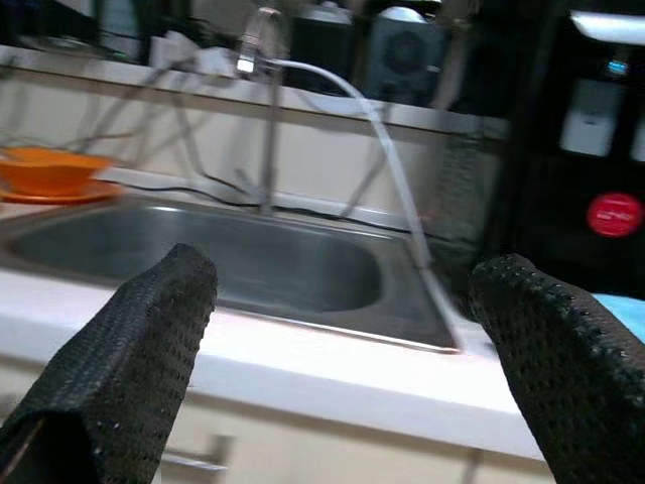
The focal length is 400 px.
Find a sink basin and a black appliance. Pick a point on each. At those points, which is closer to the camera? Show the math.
Sink basin: pixel (303, 272), depth ≈ 72.4 cm
Black appliance: pixel (597, 146), depth ≈ 38.7 cm
Depths: 38.7 < 72.4
Closer to the camera: black appliance
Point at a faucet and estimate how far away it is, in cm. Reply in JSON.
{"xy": [260, 42], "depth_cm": 52.6}
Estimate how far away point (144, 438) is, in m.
0.07
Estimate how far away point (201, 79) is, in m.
0.74
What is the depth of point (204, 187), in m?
0.82
